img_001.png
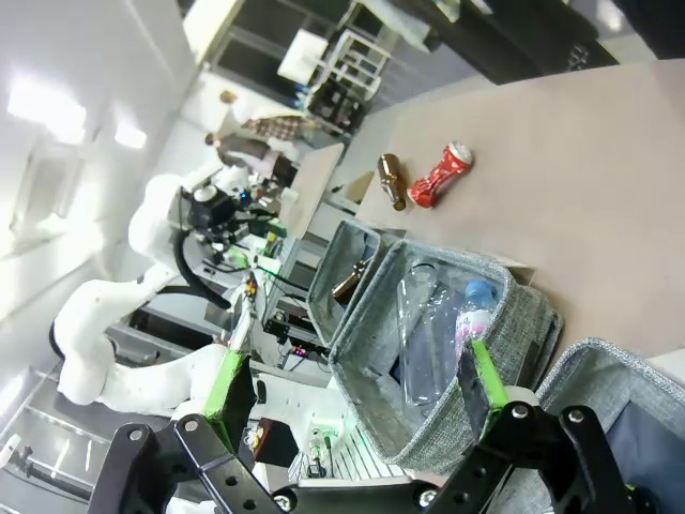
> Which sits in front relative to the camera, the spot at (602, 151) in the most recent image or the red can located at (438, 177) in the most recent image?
spot at (602, 151) in the most recent image
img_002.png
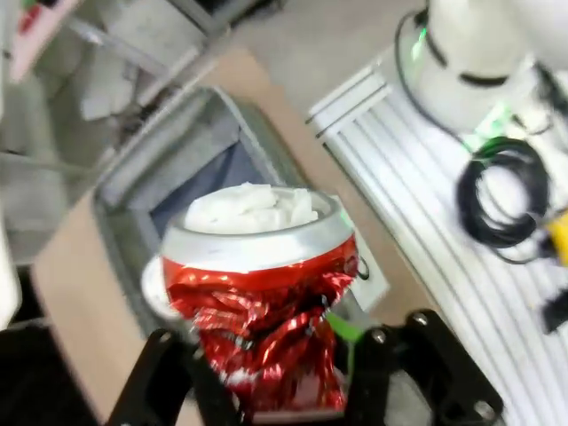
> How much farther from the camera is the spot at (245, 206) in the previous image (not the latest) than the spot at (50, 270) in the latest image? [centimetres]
18.4
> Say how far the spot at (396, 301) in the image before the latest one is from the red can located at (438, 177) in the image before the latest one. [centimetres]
22.6
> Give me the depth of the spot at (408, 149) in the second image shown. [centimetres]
45.4
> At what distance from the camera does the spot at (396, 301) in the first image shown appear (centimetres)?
61.0
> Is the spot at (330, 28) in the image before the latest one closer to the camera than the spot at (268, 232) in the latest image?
No.
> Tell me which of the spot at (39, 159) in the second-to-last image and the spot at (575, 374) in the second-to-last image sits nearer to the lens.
spot at (575, 374) in the second-to-last image
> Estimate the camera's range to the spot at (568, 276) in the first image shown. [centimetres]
36.9
